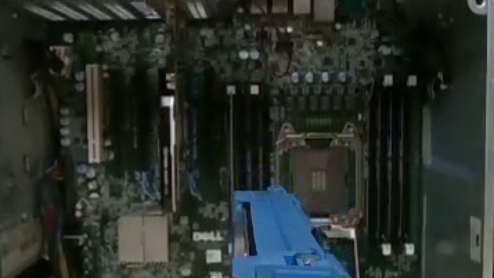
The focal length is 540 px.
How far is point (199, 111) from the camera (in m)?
0.482
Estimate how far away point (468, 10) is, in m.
0.332
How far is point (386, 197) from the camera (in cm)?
48.6
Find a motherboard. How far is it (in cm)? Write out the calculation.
Pixel: (270, 83)
Opposite edges: (60, 163), (420, 157)
Apparent size = sqrt((420 - 60)^2 + (163 - 157)^2) = 360 px
True size: about 32.1 cm
Depth = focal length * true size / apparent size = 540 * 32.1 / 360 = 48.1 cm
